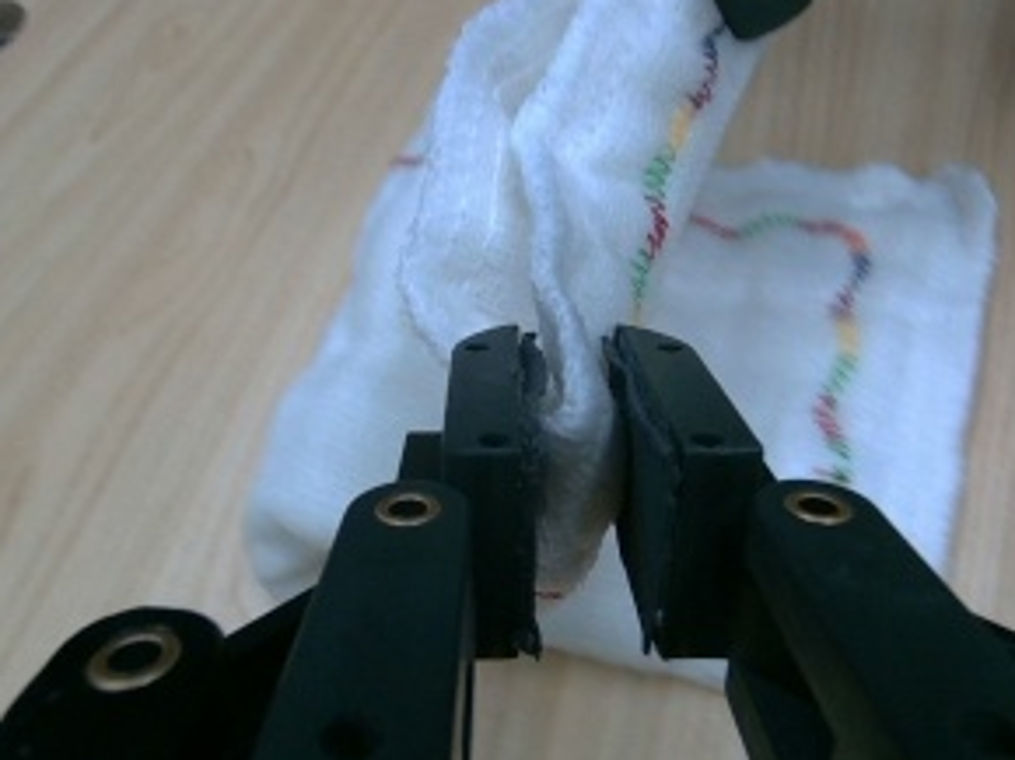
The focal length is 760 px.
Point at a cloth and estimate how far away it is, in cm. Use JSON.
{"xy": [561, 225], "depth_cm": 10.2}
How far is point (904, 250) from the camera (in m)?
0.19
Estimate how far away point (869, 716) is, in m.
0.05
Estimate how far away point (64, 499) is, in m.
0.19
